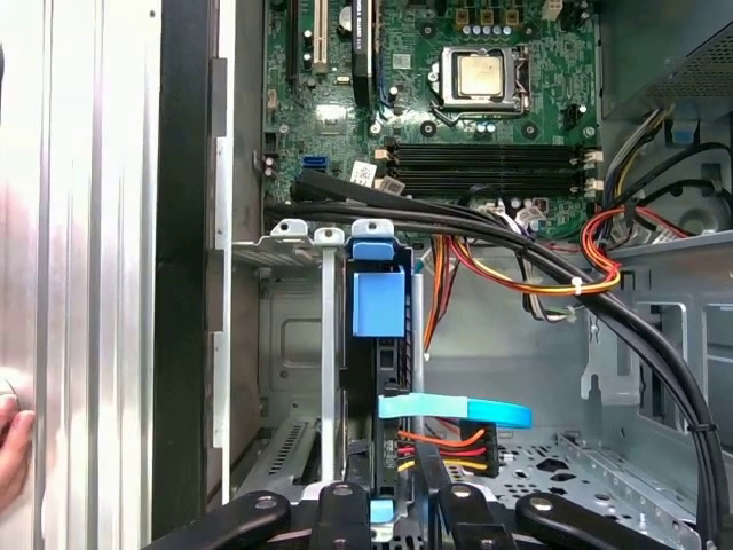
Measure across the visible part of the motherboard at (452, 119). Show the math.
Real span ≈ 24.4 cm
Opposite edges: (265, 119), (596, 119)
Span in pixels = 596 − 265 = 331 px
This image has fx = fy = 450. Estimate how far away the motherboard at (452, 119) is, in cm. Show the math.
Depth = focal length × real span / span in pixels = 450 × 24.4 / 331 = 33.2 cm
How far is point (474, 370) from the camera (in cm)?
33.9
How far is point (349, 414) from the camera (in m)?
0.189
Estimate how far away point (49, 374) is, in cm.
33.9
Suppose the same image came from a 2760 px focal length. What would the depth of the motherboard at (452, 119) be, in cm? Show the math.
Depth = focal length × real span / span in pixels = 2760 × 24.4 / 331 = 203.5 cm
